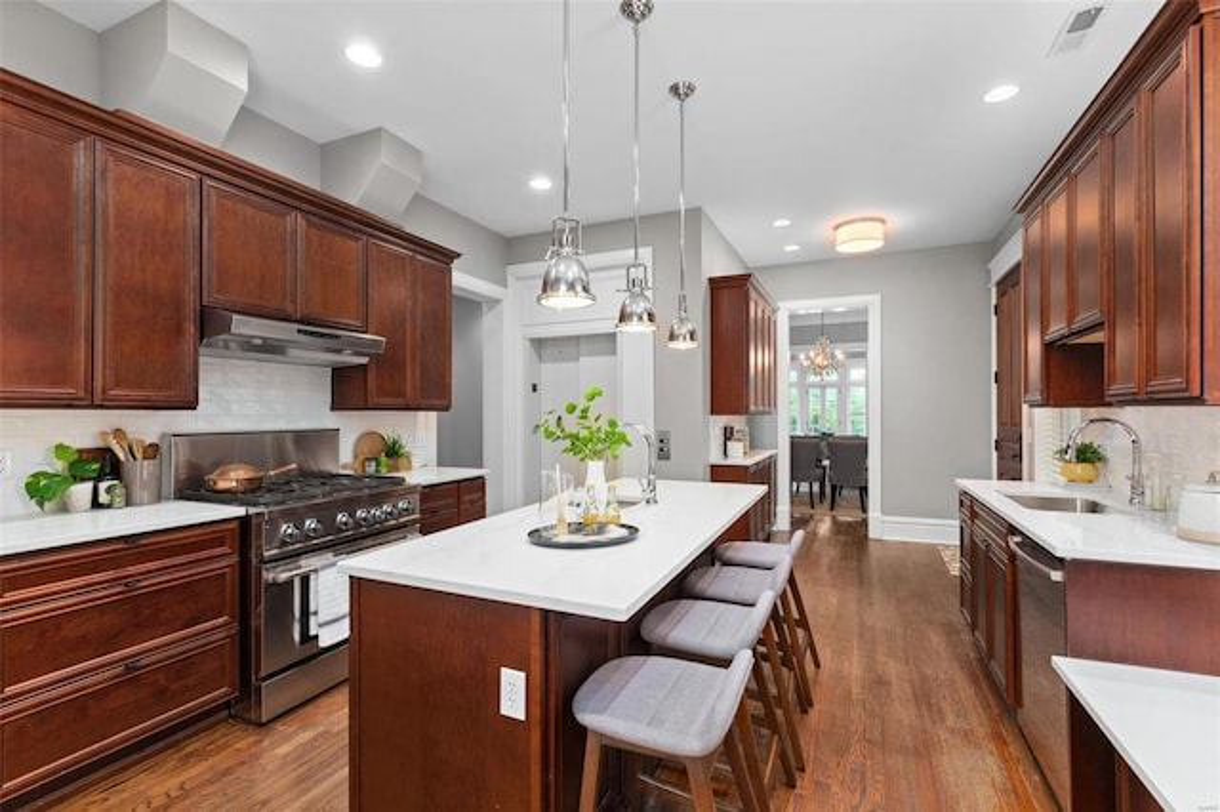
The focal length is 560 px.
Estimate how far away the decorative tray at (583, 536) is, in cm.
198.2
